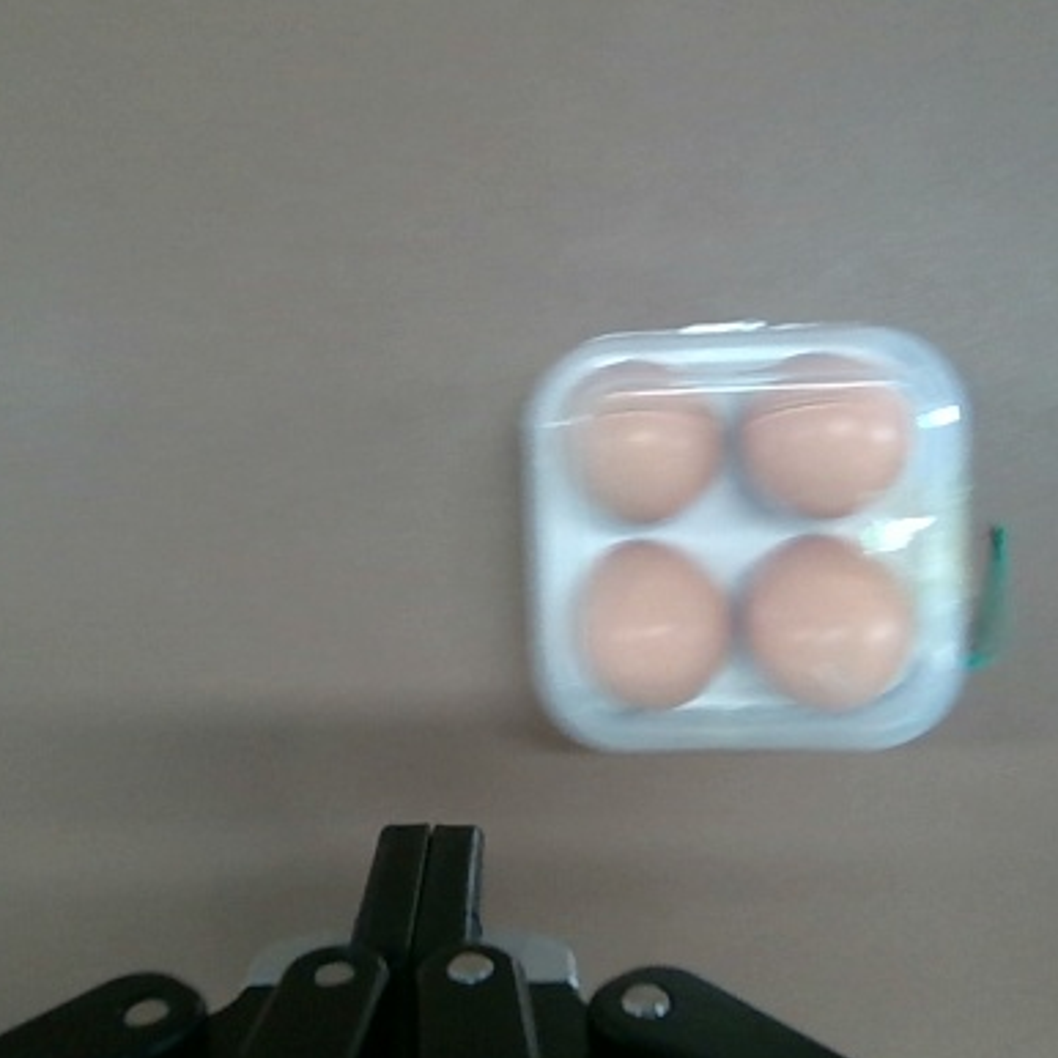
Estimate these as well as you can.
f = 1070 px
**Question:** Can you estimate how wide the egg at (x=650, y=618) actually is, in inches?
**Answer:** 1.5 inches

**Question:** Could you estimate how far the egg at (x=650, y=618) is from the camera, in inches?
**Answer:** 10.0 inches

